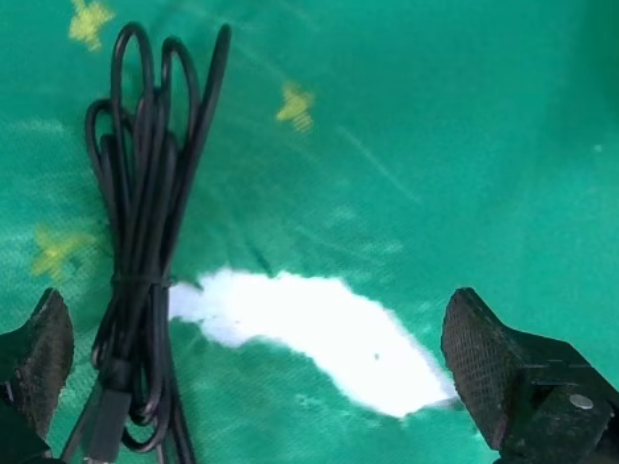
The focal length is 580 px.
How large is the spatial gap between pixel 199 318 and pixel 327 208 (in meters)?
0.06

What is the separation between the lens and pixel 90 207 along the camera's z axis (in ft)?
0.54

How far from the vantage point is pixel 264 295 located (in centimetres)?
18.5

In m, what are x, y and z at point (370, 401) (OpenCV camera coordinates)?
(0.020, 0.057, 0.197)

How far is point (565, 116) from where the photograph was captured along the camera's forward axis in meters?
0.24

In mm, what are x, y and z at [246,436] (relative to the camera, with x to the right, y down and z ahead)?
(-20, 66, 180)

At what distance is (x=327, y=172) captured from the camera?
19.5 centimetres

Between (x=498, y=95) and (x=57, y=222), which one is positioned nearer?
(x=57, y=222)

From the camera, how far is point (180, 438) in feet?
0.55

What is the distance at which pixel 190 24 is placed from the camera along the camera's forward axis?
0.591ft

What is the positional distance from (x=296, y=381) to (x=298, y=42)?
0.11 metres

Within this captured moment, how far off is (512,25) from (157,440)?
0.19 m

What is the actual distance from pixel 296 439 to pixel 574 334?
0.384 feet

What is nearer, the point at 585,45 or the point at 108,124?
the point at 108,124

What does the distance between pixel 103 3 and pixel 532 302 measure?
181 millimetres

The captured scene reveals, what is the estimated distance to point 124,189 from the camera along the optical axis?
0.16 m

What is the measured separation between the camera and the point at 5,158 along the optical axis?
153mm

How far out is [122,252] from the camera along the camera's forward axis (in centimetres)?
16.1

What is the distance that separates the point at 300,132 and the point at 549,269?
110 millimetres

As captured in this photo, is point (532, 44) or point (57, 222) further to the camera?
point (532, 44)

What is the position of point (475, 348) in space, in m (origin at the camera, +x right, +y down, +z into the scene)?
(0.039, 0.028, 0.143)
